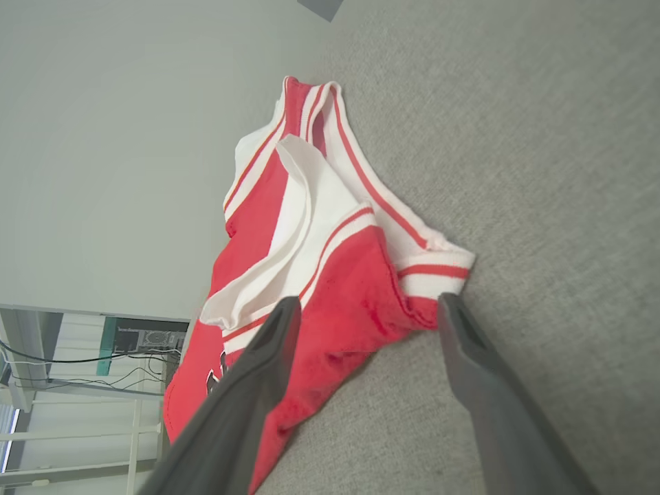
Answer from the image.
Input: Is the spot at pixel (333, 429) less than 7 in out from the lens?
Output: Yes.
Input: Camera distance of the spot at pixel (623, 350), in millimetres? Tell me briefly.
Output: The depth of the spot at pixel (623, 350) is 62 mm.
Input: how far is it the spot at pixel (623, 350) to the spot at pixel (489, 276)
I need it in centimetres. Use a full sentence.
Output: A string stretched from the spot at pixel (623, 350) to the spot at pixel (489, 276) would measure 3.6 cm.
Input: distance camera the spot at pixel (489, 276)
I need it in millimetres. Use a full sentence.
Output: The range from the camera to the spot at pixel (489, 276) is 92 mm.
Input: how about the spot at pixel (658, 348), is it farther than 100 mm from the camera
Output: No.
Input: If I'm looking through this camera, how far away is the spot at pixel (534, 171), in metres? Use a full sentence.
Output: Relative to the camera, the spot at pixel (534, 171) sits at a depth of 0.088 m.
